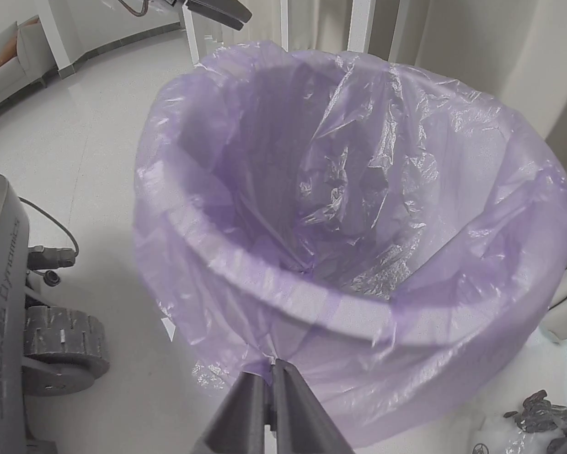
Now determine: the spot at <179, 389> or the spot at <78, 84>, which is farther from the camera?
Answer: spot at <78, 84>
Compute the depth difference, the spot at <84, 144> minus the spot at <128, 291>. Give it in meters. Digits only.
Answer: 0.275
Depth to the spot at <174, 442>, please. Give it in meters. Digits only.
Answer: 0.185
Where along the depth axis is the spot at <82, 402>, counting from the camera? Give it in meters. Digits only.
Answer: 0.188
How far does the camera sit from the spot at <88, 330>? Give it in meters. Digits only.
Answer: 0.188
Work out how far the spot at <88, 330> is from the spot at <174, 442>. Give it in meters. Digits only.
Answer: 0.157
